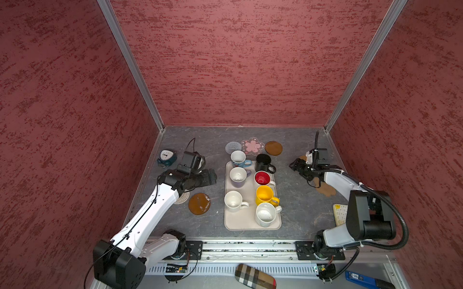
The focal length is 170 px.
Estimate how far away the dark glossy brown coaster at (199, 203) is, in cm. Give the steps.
Opposite edges: (199, 192), (199, 214)
True size ~ 10.9 cm
Size in the image = 214 - 192 = 22 px
Depth = focal length * true size / size in the image = 170 * 10.9 / 22 = 84.2 cm
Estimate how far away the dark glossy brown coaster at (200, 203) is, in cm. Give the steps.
Opposite edges: (188, 203), (211, 203)
True size ~ 11.9 cm
Size in the image = 211 - 188 = 23 px
Depth = focal length * true size / size in the image = 170 * 11.9 / 23 = 88.0 cm
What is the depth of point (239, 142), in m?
1.145
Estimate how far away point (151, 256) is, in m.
0.502
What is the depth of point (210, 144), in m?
1.140
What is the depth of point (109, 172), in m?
0.771
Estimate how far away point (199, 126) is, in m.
1.271
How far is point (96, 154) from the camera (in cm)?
70.0
